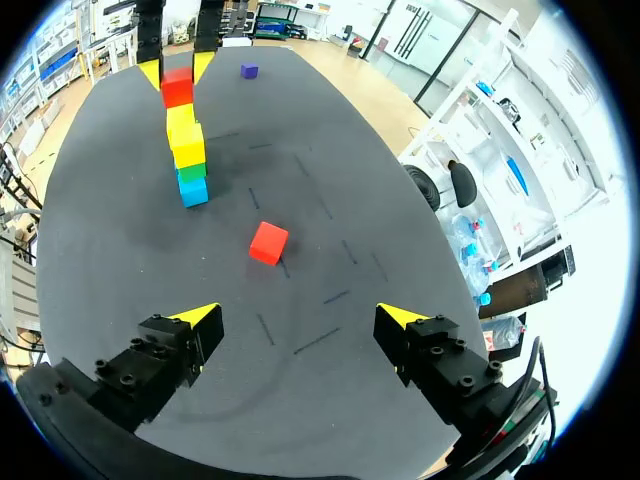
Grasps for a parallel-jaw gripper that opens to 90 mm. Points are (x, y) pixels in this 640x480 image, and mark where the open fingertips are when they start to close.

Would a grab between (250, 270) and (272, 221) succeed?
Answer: Yes

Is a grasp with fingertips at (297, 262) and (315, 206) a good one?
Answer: No

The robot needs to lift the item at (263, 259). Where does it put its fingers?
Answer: [[245, 238], [289, 256]]

